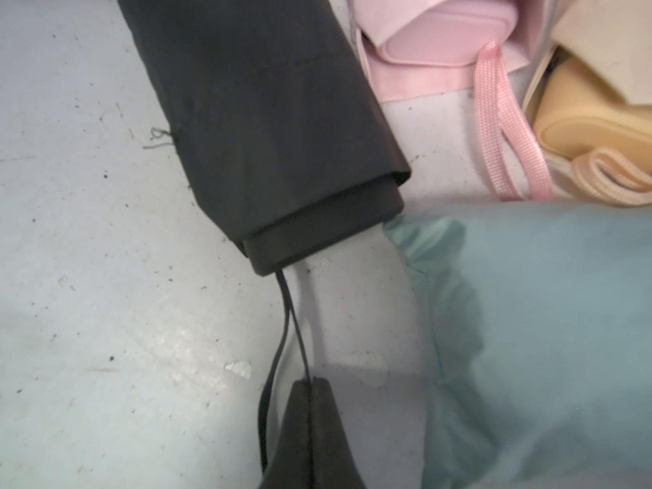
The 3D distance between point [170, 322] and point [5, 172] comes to 89 millimetres.
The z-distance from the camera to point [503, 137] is 115 millimetres.
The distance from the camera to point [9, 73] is 106 millimetres.
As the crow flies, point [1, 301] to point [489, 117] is 201 millimetres.
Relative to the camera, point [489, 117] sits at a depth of 115 millimetres.
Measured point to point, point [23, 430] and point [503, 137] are 208 millimetres apart.
